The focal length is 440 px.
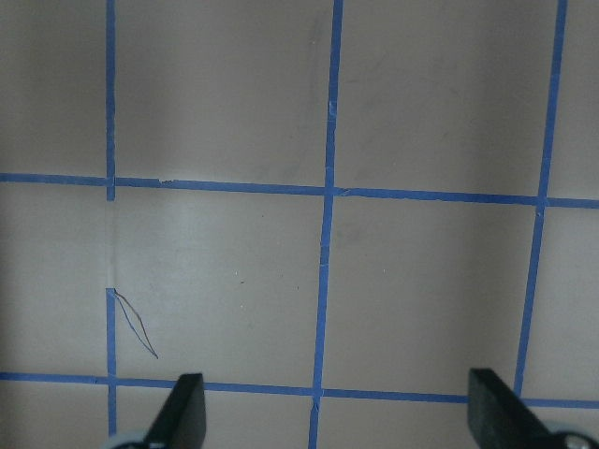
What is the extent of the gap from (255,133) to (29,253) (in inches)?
11.73

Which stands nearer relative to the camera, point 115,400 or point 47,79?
point 47,79

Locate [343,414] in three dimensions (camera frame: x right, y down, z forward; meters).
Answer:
(0.050, 0.230, 0.525)

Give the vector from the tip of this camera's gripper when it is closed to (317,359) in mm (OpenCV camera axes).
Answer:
(7, 102, 355)

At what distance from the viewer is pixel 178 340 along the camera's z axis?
0.514m

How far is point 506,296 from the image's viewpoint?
0.502 m

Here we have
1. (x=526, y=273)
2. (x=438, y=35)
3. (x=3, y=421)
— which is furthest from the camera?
(x=3, y=421)

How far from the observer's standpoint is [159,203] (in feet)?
1.615

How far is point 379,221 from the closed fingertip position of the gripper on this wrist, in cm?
34.6

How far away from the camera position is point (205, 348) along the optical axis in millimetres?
515

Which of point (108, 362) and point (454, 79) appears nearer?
point (454, 79)

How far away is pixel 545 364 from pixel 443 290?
6.05 inches

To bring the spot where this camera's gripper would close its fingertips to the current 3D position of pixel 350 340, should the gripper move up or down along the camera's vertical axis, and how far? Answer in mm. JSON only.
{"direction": "down", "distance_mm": 79}

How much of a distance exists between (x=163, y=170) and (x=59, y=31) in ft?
0.604

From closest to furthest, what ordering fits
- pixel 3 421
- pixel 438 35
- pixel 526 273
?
1. pixel 438 35
2. pixel 526 273
3. pixel 3 421

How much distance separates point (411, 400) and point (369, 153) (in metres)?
0.298

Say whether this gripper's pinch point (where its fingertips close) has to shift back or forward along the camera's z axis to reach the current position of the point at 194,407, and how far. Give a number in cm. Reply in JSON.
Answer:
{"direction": "back", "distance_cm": 2.8}

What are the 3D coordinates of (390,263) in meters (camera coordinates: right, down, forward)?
(0.102, 0.044, 0.499)

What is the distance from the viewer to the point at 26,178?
0.490 m

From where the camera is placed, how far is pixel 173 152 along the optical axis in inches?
19.06

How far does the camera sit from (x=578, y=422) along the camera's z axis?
521 mm

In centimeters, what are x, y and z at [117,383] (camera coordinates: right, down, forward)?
(-22.1, 19.1, 52.3)

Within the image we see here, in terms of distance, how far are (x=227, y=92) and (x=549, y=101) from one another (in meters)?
0.350

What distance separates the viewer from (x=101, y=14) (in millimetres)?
465

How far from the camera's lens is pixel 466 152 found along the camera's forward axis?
48.0 cm

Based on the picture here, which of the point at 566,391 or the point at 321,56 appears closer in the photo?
the point at 321,56

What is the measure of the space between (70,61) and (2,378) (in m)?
0.385
